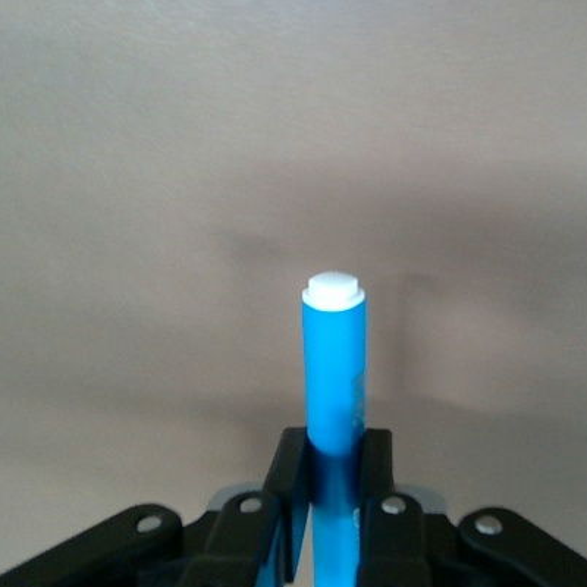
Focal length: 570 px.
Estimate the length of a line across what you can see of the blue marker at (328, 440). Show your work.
Real size ~ 1.3 cm
Edge pixels: (310, 440), (360, 440)
Size in pixels = 360 - 310 = 50 px
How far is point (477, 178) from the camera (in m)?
0.173
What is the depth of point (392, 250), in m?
0.180
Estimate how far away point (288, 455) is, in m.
0.142
